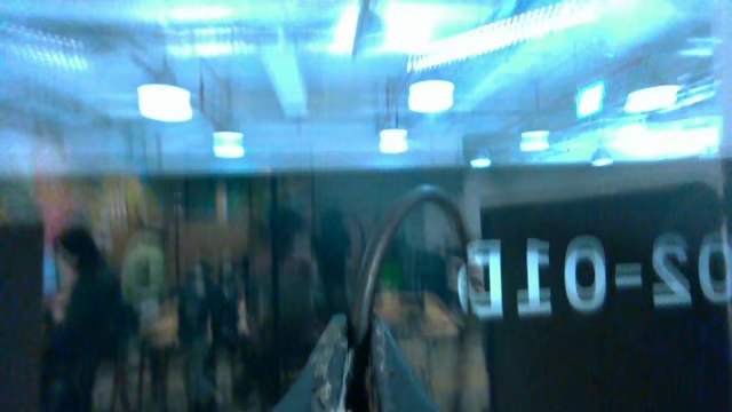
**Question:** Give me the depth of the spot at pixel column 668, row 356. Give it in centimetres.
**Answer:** around 53.1 centimeters

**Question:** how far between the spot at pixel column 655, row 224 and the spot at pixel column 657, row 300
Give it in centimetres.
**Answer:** around 10.9 centimeters

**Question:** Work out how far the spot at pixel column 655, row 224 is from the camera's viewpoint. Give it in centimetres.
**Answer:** around 52.9 centimeters

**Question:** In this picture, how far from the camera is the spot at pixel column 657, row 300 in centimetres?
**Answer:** around 52.9 centimeters

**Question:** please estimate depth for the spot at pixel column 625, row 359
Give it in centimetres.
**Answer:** around 52.7 centimeters

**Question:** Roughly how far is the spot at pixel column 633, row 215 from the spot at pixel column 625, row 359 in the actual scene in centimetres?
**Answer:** around 20.7 centimeters

